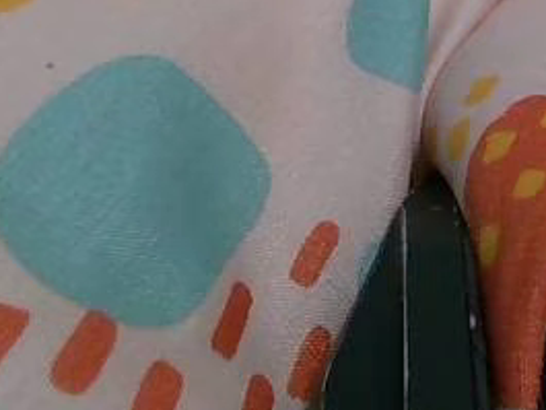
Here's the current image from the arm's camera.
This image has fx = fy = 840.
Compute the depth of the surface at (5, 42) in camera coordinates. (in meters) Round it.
0.09 meters
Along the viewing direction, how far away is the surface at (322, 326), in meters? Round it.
0.09 meters
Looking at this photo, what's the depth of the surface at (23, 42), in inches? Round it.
4 inches
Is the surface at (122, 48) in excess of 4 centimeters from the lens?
Yes
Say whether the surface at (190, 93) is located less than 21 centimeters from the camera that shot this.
Yes
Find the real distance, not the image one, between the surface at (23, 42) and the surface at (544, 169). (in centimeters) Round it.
6 centimeters
